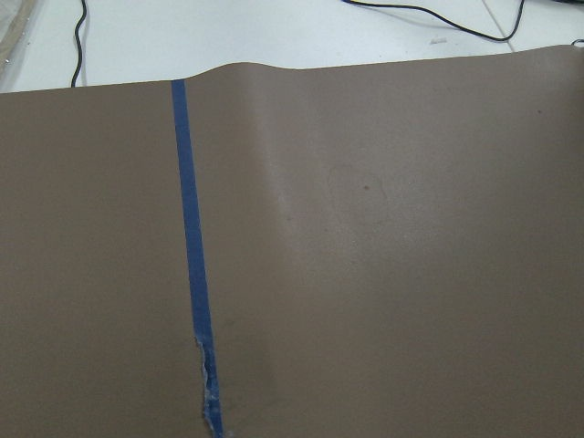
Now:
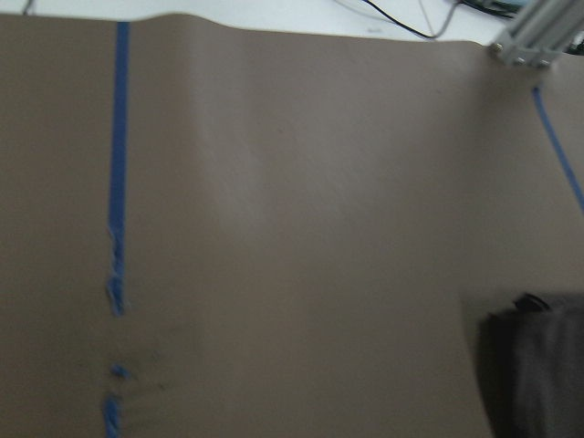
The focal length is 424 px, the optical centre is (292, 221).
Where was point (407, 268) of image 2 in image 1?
[541, 343]
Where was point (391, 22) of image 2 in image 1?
[455, 29]
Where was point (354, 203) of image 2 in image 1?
[463, 266]
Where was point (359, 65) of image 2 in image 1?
[442, 92]
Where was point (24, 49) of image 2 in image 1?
[77, 127]
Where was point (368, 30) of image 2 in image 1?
[432, 43]
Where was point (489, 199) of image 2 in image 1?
out of view
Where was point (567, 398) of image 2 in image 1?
out of view
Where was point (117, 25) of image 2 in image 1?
[171, 84]
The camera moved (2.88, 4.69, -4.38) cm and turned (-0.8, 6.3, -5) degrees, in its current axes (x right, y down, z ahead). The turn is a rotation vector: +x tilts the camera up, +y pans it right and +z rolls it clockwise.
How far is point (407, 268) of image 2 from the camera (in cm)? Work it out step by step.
In image 1: (541, 343)
Lens distortion: small
With the camera's turn undone = (541, 343) rotated by (0.8, -6.3, 5) degrees = (471, 348)
Parallax in y = 348 − 268 = 80 px
Pixels from centre = 348 − 221 = 127 px
Depth = (focal length × move down − pixels from centre × move ahead) / parallax = (424 × 4.69 − 127 × (-4.38)) / 80 = (1988.56 − (-556.26)) / 80 = 2544.82 / 80 = 31.8 cm
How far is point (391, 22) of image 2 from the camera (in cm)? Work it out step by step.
In image 1: (455, 29)
Lens distortion: small
With the camera's turn undone = (455, 29) rotated by (0.8, -6.3, 5) degrees = (420, 42)
Parallax in x = 420 − 391 = 29 px
Pixels from centre = 420 − 292 = 128 px
Depth = (focal length × move right − pixels from centre × move ahead) / parallax = (424 × 2.88 − 128 × (-4.38)) / 29 = (1221.12 − (-560.64)) / 29 = 1781.76 / 29 = 61.4 cm
